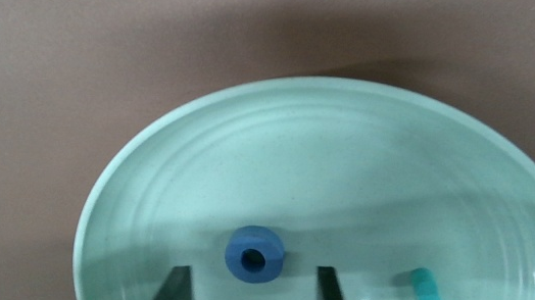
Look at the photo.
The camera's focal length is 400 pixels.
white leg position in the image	No white leg visible
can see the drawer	No
